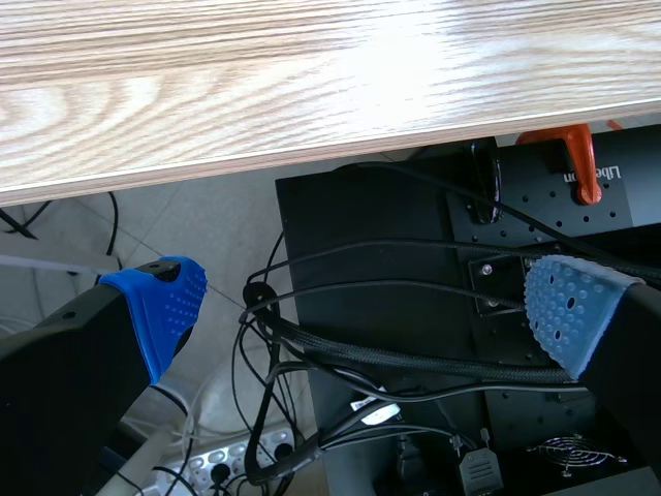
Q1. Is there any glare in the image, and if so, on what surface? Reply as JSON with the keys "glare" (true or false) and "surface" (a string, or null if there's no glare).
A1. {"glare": true, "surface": "wooden tabletop"}

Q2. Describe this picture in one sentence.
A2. A gripper with two blue-tipped fingers is beside the edge of a wooden tabletop, with black cables, a dark panel and a tiled floor seen below.

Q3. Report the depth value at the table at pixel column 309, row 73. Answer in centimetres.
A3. ~15.0 centimetres

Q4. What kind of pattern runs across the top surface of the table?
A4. Streaky wood grain

